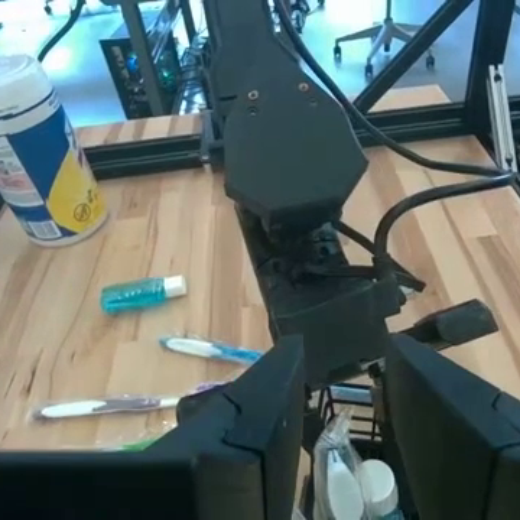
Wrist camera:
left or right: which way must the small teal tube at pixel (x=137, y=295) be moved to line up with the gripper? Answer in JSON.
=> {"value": "right"}
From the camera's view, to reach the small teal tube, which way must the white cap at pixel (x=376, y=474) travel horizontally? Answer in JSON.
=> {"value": "left"}
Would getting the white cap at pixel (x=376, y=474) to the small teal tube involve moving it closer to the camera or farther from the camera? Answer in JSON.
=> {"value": "farther"}
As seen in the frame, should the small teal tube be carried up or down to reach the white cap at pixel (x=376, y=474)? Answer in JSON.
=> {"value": "down"}
